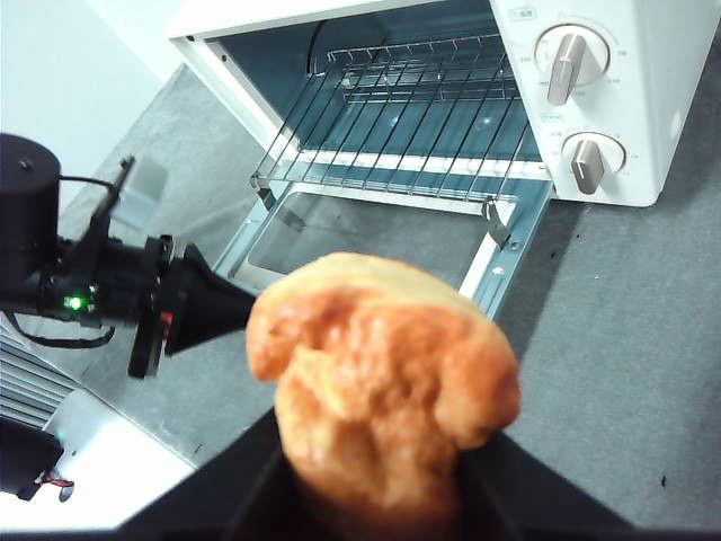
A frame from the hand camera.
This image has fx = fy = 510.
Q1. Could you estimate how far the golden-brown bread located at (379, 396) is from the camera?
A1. About 7.8 centimeters.

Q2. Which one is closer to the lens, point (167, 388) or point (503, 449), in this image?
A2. Point (503, 449).

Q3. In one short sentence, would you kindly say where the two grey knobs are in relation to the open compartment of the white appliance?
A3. The two grey knobs are on the front panel, to the right of the open compartment.

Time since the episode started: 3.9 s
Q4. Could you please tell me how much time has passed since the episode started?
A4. 3.9 seconds

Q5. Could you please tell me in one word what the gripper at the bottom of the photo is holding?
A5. Bread

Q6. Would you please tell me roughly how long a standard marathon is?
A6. About 42.2 kilometres

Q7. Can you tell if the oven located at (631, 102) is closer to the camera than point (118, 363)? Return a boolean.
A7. True

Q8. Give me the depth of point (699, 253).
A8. About 33.1 centimeters.

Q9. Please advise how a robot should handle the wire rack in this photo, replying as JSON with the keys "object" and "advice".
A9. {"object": "wire rack", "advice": "Treat it as possibly hot, and slide it gently without bending the thin bars."}

